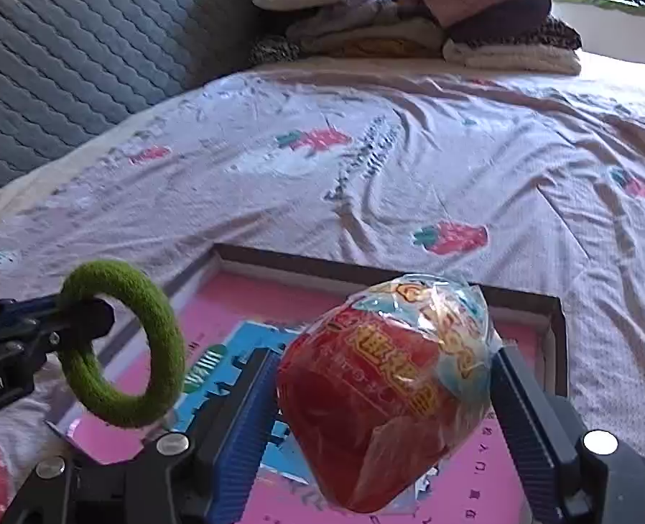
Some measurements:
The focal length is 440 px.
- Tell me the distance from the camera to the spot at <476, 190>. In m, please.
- The distance from the camera to the spot at <476, 190> is 0.483 metres.
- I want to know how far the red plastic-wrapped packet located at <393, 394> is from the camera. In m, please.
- The depth of the red plastic-wrapped packet located at <393, 394> is 0.095 metres.
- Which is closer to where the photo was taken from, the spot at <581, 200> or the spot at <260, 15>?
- Of the spot at <581, 200> and the spot at <260, 15>, the lower depth value goes to the spot at <581, 200>.
